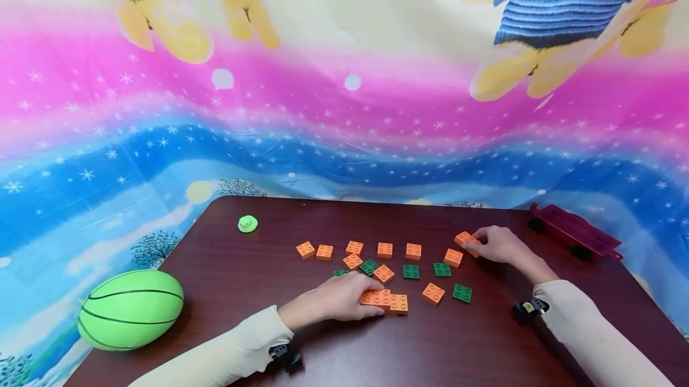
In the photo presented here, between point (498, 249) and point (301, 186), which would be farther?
point (301, 186)

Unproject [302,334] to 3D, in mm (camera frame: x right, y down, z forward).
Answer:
(-83, 280, 461)

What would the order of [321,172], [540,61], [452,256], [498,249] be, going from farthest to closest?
[321,172]
[452,256]
[498,249]
[540,61]

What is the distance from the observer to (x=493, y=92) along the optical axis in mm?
410

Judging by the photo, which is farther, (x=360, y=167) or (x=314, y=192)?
(x=314, y=192)

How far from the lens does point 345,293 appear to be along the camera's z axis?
40.4 cm

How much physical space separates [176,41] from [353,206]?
0.529 meters

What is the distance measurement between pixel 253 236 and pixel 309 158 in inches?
9.91

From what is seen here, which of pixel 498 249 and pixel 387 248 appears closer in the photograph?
pixel 498 249

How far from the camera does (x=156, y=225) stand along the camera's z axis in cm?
58.0

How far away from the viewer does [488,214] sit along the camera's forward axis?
0.700 metres

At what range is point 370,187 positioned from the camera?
2.140 feet

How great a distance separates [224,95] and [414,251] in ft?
1.735

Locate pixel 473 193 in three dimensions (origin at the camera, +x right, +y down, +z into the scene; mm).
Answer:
(329, 0, 682)

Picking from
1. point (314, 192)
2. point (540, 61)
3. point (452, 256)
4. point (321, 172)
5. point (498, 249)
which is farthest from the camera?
point (314, 192)

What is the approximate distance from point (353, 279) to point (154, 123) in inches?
21.62

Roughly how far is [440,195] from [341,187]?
0.267 meters

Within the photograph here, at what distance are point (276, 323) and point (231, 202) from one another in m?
0.491

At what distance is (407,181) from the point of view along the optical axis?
24.52 inches

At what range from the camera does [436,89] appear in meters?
0.423

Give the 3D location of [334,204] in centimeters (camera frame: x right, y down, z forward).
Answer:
(-4.2, 3.6, 72.9)

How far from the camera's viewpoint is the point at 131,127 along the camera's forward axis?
51.3cm

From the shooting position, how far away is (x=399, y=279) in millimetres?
534
